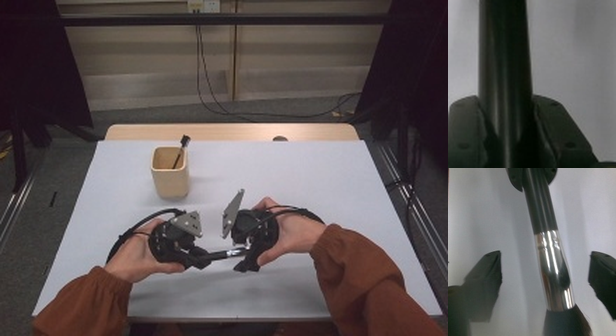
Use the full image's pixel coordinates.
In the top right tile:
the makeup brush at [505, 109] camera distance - 9.4 cm
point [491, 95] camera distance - 9.6 cm
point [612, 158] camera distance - 17.4 cm
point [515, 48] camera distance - 10.4 cm
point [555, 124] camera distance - 9.0 cm
